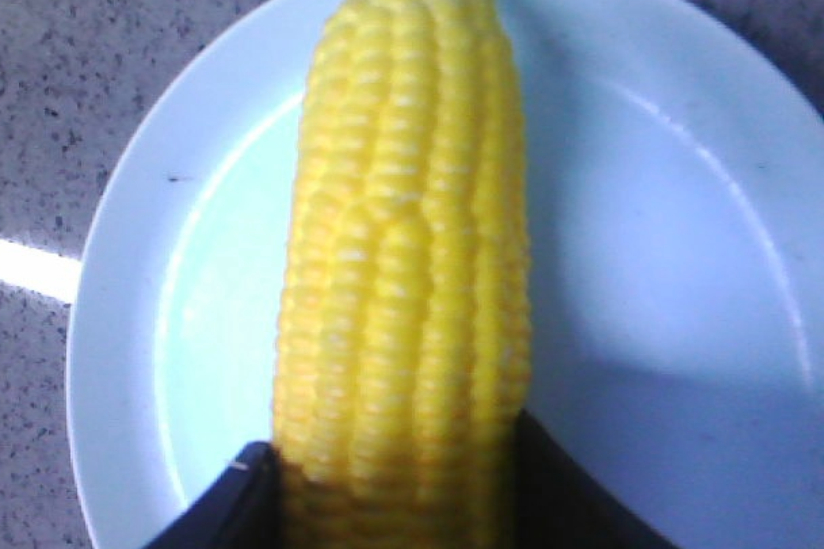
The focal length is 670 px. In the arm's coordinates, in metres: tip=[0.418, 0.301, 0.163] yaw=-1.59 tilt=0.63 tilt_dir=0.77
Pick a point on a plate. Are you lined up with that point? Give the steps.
Plate: at (662, 240)
Going straight down, the gripper lands at: (403, 488)
Gap right in the image ≈ 0.040 m
Gap up in the image ≈ 0.045 m
Image right, in the arm's axes = (cos(yaw), sin(yaw)) = (cos(-1.59), sin(-1.59)) = (-0.019, -1.000)
Image up, in the arm's axes = (-sin(yaw), cos(yaw)) = (1.000, -0.019)
Move = gap right × image right + gap up × image up = 0.040 × (-0.019, -1.000) + 0.045 × (1.000, -0.019) = (0.044, -0.041) m
New position = tip + move = (0.418, 0.301) + (0.044, -0.041) = (0.462, 0.260) m
Distance to move = √(0.044² + (-0.041)²) = 0.060 m
Lined up (within 0.02 m)? 0.060 ≥ 0.02, so no
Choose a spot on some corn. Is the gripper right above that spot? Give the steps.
Corn: at (404, 308)
Going straight down, the gripper lands at: (403, 488)
Gap right in the image ≈ 0.009 m
Gap up in the image ≈ 0.030 m
Image right, in the arm's axes = (cos(yaw), sin(yaw)) = (cos(-1.59), sin(-1.59)) = (-0.019, -1.000)
Image up, in the arm's axes = (-sin(yaw), cos(yaw)) = (1.000, -0.019)
Move = gap right × image right + gap up × image up = 0.009 × (-0.019, -1.000) + 0.030 × (1.000, -0.019) = (0.030, -0.010) m
New position = tip + move = (0.418, 0.301) + (0.030, -0.010) = (0.448, 0.291) m
Distance to move = √(0.030² + (-0.010)²) = 0.032 m
Lined up (within 0.02 m)? 0.032 ≥ 0.02, so no
